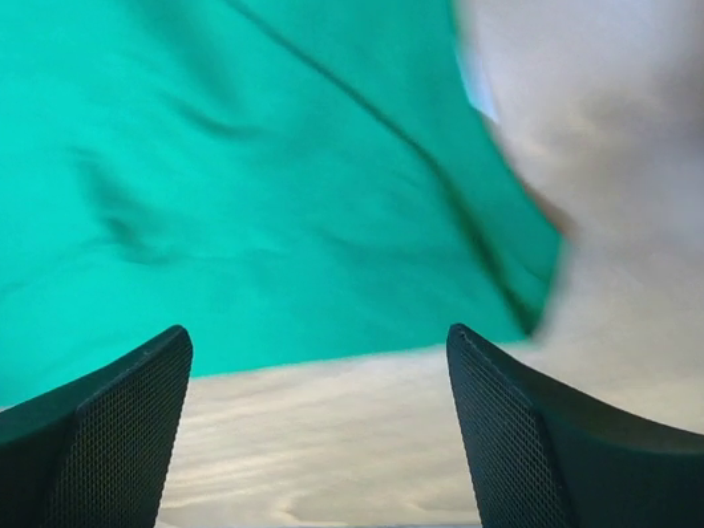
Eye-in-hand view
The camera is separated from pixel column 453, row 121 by 22.4 centimeters.
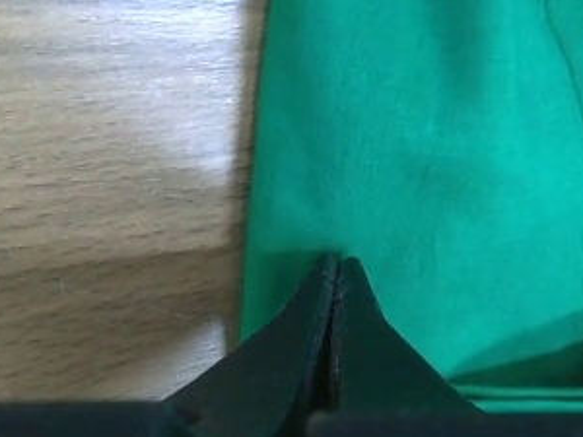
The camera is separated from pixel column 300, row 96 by 14.2 centimeters.
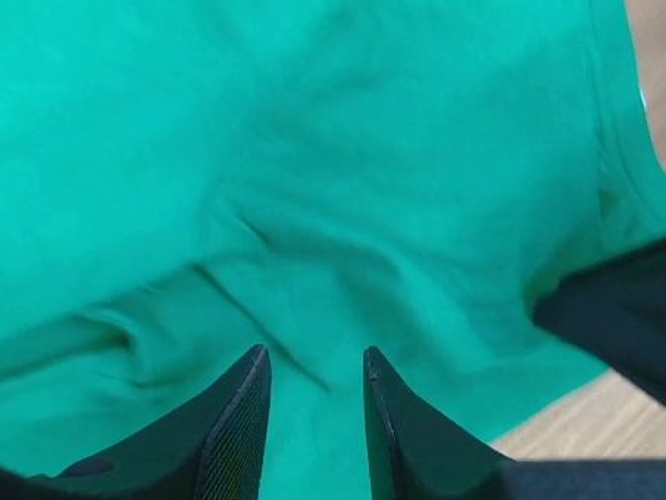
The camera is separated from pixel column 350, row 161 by 19.9 centimeters.
